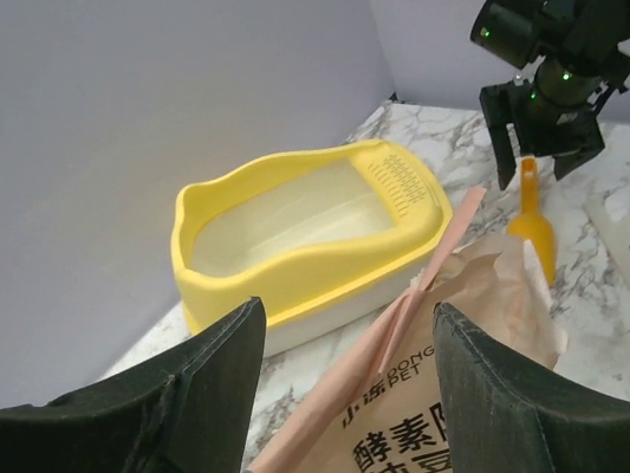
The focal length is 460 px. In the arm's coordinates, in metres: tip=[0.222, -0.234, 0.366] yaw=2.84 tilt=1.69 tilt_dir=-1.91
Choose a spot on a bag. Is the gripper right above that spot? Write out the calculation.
Bag: pixel (357, 464)
Going straight down, the gripper lands: below the image
Offset right in the image: about -0.043 m
Offset up in the image: about 0.018 m
Image right, in the arm's axes = (cos(yaw), sin(yaw)) = (cos(2.84), sin(2.84)) = (-0.955, 0.297)
Image up, in the arm's axes = (-sin(yaw), cos(yaw)) = (-0.297, -0.955)
Move = offset right * image right + offset up * image up = -0.043 * (-0.955, 0.297) + 0.018 * (-0.297, -0.955) = (0.036, -0.030) m
Target = tip + move = (0.222, -0.234) + (0.036, -0.030) = (0.258, -0.264) m
Length of the move = sqrt(0.036^2 + (-0.030)^2) = 0.047 m
Lined up (within 0.02 m)? 0.047 >= 0.02, so no
